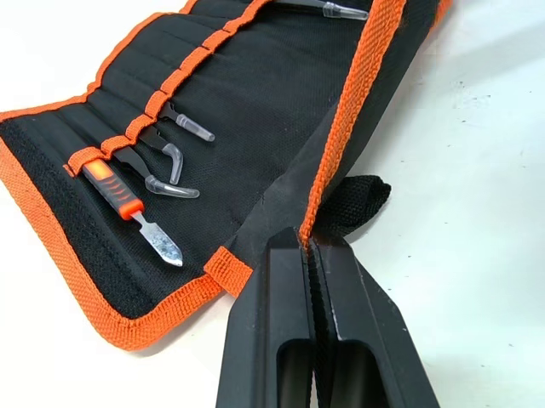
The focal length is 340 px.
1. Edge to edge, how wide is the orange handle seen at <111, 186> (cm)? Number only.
1.1
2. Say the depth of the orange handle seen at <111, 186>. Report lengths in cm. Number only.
14.8
